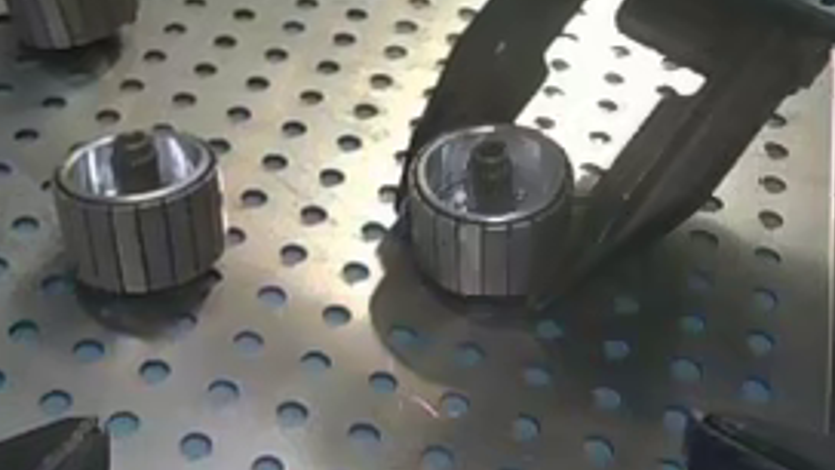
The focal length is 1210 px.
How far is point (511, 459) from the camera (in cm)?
23.2
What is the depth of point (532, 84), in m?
0.284
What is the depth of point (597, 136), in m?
0.310
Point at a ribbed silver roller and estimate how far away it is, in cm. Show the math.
Position in the image: (486, 188)
Opposite edges: (491, 127), (491, 296)
Size in the image = 296 − 127 = 169 px
Actual size ≈ 3.8 cm
Depth = focal length × actual size ÷ size in the image = 1210 × 3.8 ÷ 169 = 27.2 cm
